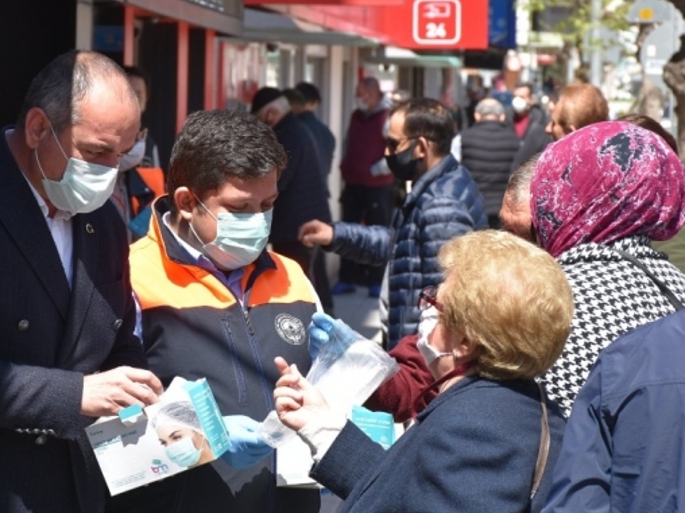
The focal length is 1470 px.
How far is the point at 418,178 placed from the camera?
21.0ft

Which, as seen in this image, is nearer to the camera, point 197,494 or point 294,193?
point 197,494

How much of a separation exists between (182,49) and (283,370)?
5733 millimetres

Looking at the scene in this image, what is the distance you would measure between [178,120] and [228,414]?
546 centimetres

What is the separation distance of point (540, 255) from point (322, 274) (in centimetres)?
870

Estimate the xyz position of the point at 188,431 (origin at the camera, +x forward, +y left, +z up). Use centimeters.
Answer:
(303, 32, -36)

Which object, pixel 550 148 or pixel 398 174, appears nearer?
pixel 550 148

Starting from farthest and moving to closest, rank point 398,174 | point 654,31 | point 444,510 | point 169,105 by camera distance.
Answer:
point 654,31 > point 169,105 > point 398,174 > point 444,510

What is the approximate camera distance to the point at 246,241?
133 inches

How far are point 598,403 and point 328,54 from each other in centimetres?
1380

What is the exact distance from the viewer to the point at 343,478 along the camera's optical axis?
291 centimetres

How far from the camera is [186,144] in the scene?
3.45 meters

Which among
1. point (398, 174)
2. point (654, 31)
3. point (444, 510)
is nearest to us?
point (444, 510)

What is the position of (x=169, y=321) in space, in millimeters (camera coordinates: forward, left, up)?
(3347, 395, -148)

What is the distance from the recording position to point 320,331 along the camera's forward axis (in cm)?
336

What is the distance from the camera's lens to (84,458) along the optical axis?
10.3 feet

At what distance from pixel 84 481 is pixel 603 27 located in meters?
25.6

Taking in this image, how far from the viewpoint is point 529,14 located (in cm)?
4203

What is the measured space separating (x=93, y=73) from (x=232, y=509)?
3.34 feet

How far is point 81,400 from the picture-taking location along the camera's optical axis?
2.91 meters

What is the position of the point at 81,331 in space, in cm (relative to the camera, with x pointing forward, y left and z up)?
(309, 55, -16)

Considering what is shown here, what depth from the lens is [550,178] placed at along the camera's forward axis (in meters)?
3.26

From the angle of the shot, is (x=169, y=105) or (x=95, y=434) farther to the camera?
(x=169, y=105)
